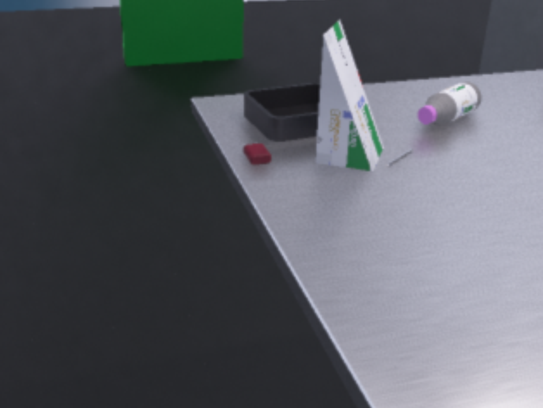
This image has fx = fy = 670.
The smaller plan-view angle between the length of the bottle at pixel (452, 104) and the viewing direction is 43°.
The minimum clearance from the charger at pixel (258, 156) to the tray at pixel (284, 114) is 40 mm.
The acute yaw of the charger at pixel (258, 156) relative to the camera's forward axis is 18°.
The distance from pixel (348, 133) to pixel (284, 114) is 233 mm.
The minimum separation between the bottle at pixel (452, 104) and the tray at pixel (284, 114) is 107 mm.
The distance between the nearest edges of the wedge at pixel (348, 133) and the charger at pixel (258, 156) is 68 mm.
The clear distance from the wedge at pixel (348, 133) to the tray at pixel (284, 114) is 20 mm.
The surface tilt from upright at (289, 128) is 0°.
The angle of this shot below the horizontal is 29°.
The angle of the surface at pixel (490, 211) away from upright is 90°.
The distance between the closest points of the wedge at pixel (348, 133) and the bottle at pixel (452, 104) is 110 mm.
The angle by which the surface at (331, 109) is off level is 90°.
